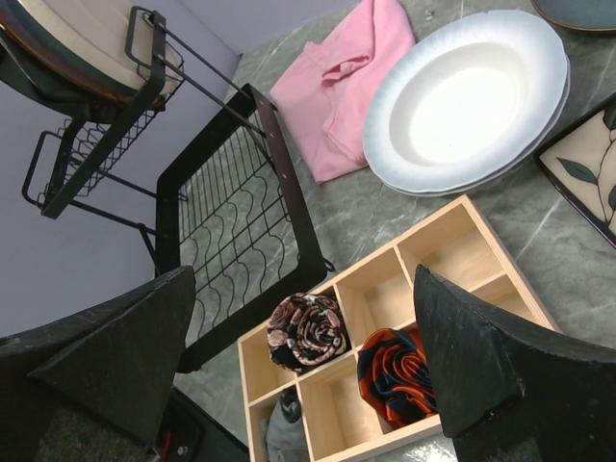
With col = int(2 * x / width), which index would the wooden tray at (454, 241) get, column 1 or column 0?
column 1

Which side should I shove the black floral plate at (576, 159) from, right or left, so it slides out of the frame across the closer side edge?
left

